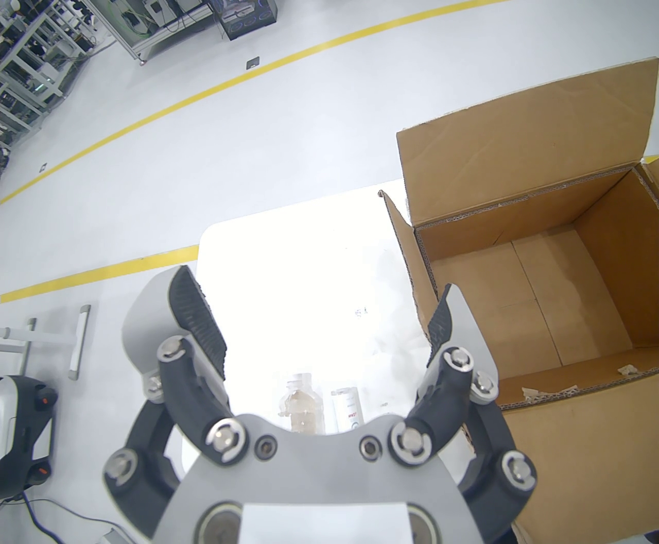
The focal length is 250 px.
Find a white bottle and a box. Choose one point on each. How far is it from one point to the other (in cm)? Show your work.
White bottle: pixel (349, 406), depth ≈ 40.8 cm
Box: pixel (567, 439), depth ≈ 20.6 cm
Gap across the image ≈ 19.4 cm
Depth gap = 40.8 - 20.6 = 20.2 cm
Distance = sqrt(gap across the image^2 + depth gap^2) = sqrt(19.4^2 + 20.2^2) = 28.0 cm
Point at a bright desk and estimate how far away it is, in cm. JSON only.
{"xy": [287, 268], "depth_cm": 55.4}
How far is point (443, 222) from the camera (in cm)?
33.7
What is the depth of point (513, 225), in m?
0.376
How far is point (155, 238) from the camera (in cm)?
156.7
